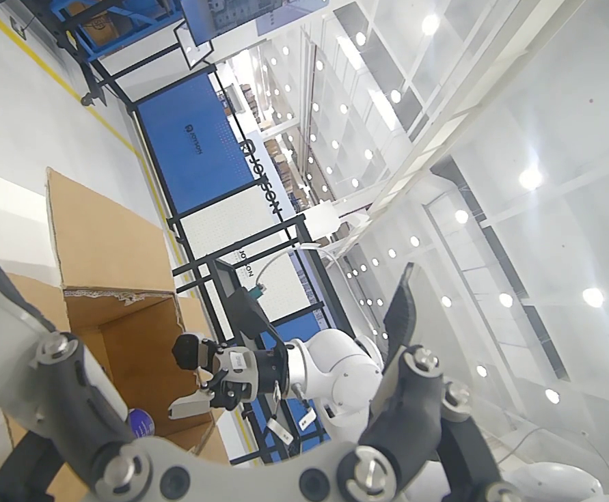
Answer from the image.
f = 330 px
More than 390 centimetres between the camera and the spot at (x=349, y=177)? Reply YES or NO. YES
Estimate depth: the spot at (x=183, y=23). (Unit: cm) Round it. about 261 centimetres
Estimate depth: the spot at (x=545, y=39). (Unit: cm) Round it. about 464 centimetres
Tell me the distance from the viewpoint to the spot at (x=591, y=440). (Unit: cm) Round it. about 488 centimetres
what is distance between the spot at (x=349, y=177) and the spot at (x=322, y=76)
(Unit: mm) about 1747 millimetres
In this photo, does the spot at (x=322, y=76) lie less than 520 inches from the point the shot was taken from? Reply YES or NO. YES
